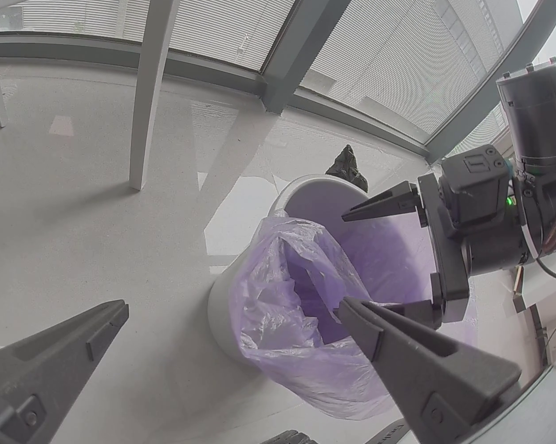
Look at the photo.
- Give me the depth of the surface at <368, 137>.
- 116.0 cm
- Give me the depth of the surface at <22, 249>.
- 21.8 cm
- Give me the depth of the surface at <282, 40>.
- 62.3 cm
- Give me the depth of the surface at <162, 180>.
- 41.9 cm
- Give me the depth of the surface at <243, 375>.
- 33.3 cm
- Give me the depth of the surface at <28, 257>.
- 22.0 cm
